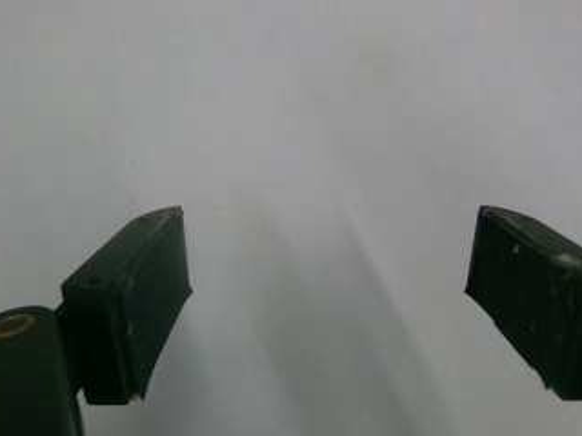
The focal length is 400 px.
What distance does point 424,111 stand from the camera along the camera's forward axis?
6.37 inches

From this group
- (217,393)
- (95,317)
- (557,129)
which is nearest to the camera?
(95,317)

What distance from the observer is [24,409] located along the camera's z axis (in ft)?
0.165

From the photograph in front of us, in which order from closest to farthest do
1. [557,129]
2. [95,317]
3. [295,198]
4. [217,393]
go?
1. [95,317]
2. [217,393]
3. [295,198]
4. [557,129]

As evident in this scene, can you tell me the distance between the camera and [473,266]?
9.5cm

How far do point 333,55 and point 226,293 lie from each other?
0.349 ft

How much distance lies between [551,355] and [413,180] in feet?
0.293

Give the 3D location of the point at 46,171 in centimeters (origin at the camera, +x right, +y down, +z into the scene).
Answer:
(-8.3, -1.6, 13.7)

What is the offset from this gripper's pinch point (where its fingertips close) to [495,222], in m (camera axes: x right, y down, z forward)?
(0.032, -0.005, -0.025)

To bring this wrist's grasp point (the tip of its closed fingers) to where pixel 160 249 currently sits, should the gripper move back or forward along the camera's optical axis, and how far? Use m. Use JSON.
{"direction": "back", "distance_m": 0.029}

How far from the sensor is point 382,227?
0.144 metres

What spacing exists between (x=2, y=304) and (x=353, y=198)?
118 mm

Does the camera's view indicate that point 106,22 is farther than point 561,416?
Yes

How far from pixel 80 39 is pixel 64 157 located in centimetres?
5.0

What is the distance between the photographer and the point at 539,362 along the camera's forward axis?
0.075 m

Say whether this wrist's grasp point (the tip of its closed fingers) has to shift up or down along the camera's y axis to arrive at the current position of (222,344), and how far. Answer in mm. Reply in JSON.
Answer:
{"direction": "down", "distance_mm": 34}

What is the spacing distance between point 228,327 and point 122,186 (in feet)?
0.199

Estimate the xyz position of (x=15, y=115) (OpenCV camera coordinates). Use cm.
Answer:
(-9.7, -3.6, 14.2)

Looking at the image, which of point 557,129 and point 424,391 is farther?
point 557,129

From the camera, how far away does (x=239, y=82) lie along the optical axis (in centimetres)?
15.6

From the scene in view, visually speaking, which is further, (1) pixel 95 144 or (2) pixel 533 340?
(1) pixel 95 144

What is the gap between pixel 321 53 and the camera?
16.4cm

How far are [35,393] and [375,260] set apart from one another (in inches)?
4.28

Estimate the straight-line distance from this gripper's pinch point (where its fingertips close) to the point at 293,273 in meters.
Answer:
0.029

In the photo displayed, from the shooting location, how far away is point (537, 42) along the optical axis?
0.597 ft

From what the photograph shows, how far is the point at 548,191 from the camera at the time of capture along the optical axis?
0.158m

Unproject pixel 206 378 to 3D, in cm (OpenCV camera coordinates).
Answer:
(-2.6, 5.0, 12.3)
